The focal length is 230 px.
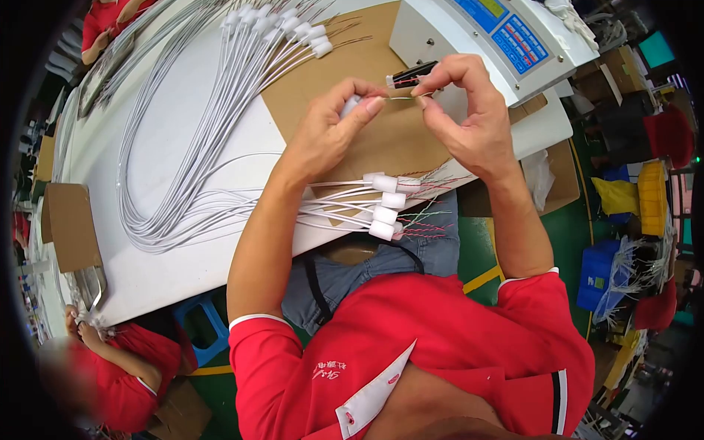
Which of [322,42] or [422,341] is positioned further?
[322,42]

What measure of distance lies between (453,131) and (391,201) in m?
0.15

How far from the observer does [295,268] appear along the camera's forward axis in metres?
0.51

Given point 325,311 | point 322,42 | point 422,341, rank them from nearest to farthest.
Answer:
point 422,341, point 322,42, point 325,311

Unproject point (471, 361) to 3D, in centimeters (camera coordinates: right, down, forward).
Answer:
(11.8, 14.3, 17.3)

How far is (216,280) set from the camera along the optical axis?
353 millimetres

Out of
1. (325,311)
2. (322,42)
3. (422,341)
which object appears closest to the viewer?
(422,341)

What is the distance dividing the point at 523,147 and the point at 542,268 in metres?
0.25

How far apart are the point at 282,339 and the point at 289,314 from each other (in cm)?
24.2

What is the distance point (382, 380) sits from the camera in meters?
0.18

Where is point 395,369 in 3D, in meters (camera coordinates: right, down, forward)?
(0.044, 0.156, 0.197)

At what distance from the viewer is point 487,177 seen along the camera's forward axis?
0.658 feet

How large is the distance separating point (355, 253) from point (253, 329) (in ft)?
1.33

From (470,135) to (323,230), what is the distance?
251 millimetres

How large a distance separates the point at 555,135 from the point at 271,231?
0.62 m

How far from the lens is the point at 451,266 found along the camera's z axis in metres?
0.50

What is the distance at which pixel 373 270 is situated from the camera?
1.646ft

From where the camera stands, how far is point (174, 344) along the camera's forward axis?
24.70 inches

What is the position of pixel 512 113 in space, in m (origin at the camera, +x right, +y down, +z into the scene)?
(0.332, -0.222, 0.350)

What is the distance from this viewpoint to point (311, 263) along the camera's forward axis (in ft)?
1.70

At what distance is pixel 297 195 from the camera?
261mm
